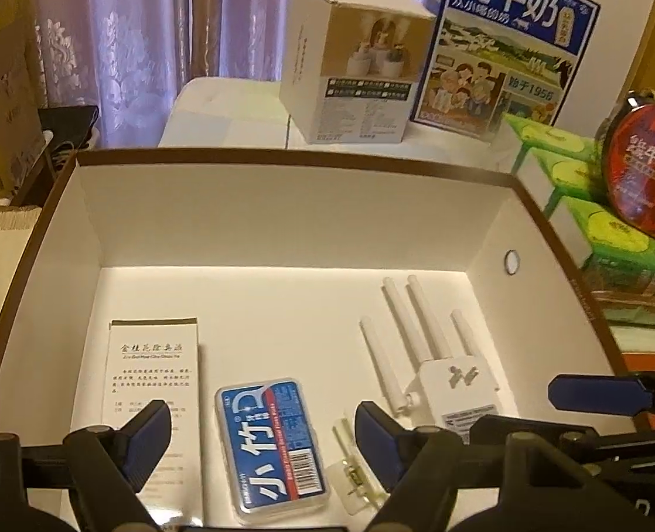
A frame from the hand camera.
**Question:** Give me the range from the camera to the surface at 626,184. Round it.
**Answer:** approx. 36 cm

**Question:** Find the distance between the surface at 542,265 and the camera. Round it.
**Answer:** approx. 31 cm

**Question:** How distant is the surface at 601,197 from the surface at 222,424? Round it.
**Answer:** approx. 43 cm

**Question:** Between the surface at 222,424 and the surface at 324,406, which is nearer the lens?
**Answer:** the surface at 222,424

**Question:** Please tell me the depth of the surface at 331,214 as seen from the camera. Round it.
**Answer:** approx. 34 cm

